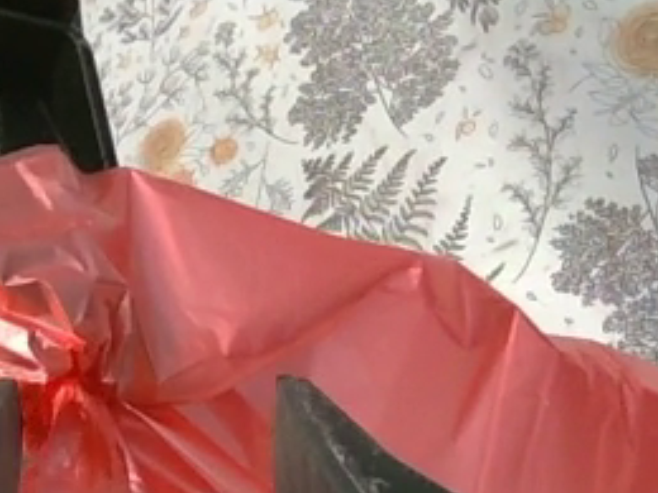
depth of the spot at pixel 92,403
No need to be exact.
0.15 m.
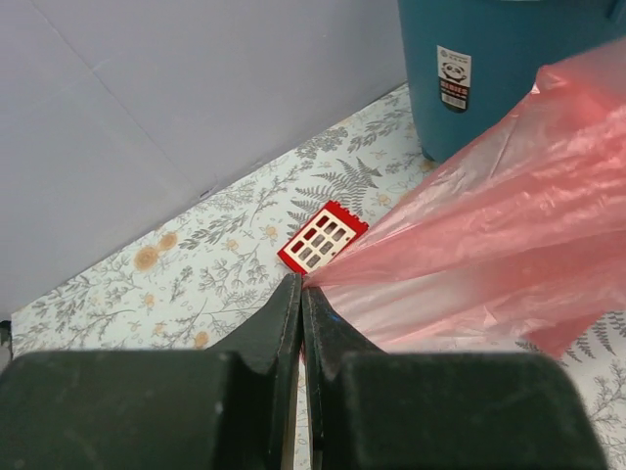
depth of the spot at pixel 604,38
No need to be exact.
0.25 m.
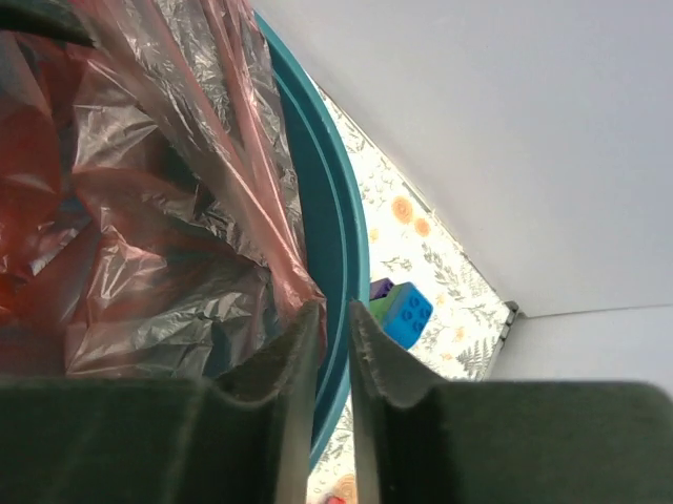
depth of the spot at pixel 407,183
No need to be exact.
0.59 m.
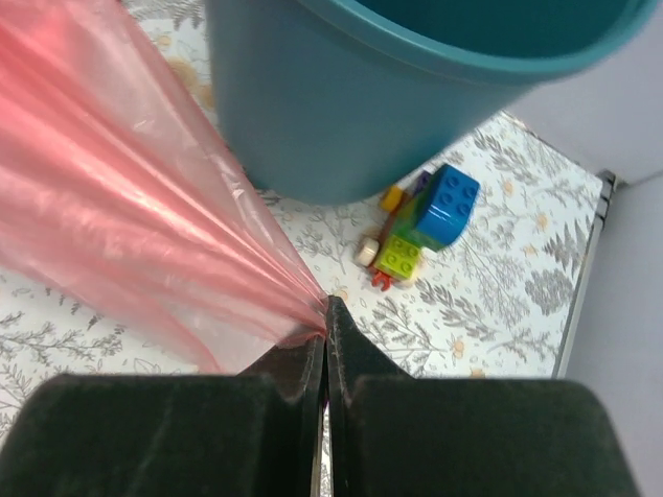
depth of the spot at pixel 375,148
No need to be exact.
0.25 m.
